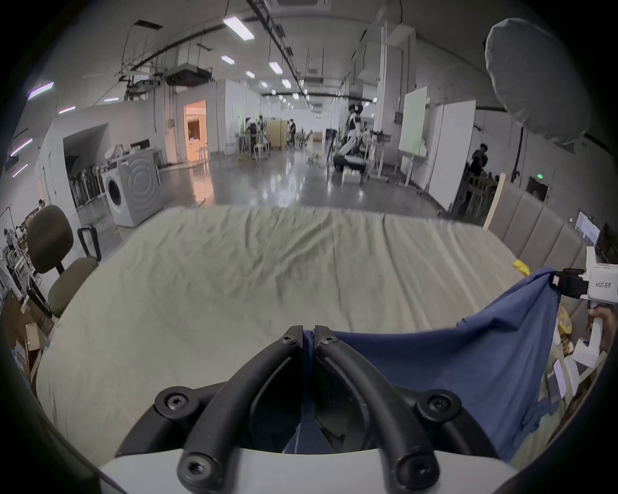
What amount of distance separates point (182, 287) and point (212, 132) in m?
7.137

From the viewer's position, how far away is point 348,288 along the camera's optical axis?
1.421ft

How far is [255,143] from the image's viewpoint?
5.109 meters

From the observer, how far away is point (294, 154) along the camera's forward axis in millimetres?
5381

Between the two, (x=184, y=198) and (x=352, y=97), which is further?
(x=352, y=97)

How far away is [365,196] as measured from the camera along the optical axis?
2.593 meters

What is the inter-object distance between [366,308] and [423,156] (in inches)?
148.17

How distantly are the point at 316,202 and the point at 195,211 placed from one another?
68.93 inches

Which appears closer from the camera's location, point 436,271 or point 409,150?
point 436,271

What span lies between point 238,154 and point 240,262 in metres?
6.390

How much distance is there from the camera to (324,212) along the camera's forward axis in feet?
2.570

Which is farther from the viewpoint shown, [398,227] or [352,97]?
[352,97]

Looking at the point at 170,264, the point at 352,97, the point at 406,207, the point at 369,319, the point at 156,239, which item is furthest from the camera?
the point at 352,97

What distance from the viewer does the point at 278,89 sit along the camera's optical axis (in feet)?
16.467

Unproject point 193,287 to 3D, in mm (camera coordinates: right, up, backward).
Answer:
(-292, -100, -398)

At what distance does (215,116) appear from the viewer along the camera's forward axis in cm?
484.7

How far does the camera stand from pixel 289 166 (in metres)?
4.143

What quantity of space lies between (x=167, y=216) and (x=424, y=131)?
4.371 m

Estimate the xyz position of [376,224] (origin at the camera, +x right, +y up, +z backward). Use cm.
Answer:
(27.6, 9.3, -71.3)

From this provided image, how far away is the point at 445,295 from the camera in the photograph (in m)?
0.412

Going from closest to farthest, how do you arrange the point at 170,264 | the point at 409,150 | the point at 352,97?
the point at 170,264 → the point at 409,150 → the point at 352,97

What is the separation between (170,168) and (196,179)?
2.908 metres

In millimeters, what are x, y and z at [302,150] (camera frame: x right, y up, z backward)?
(-237, 3415, -5845)
